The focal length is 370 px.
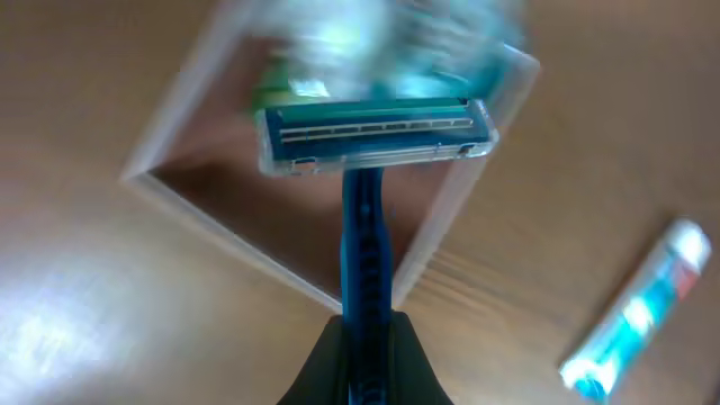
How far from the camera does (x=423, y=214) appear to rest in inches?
12.26

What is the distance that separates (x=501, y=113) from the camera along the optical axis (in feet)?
1.035

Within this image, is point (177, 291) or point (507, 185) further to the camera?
point (177, 291)

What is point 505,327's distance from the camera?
292 millimetres

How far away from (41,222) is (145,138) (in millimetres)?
132

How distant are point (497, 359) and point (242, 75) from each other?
0.337 meters

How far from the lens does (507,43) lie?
0.323 metres

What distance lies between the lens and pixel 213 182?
0.338m

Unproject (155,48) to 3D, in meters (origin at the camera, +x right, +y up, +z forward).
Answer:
(-0.202, 0.153, 0.365)

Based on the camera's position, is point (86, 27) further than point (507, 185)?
Yes

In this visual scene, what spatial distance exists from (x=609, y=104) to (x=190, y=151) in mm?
375

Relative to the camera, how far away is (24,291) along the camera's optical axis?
0.346 m

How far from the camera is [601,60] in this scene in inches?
12.26

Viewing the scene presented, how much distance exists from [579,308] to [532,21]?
0.816 ft

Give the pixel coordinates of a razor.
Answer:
(377, 134)

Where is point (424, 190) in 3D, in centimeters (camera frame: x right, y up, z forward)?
(5.8, 0.9, 31.4)

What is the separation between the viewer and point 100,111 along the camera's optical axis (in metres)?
0.362

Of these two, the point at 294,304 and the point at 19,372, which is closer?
the point at 294,304
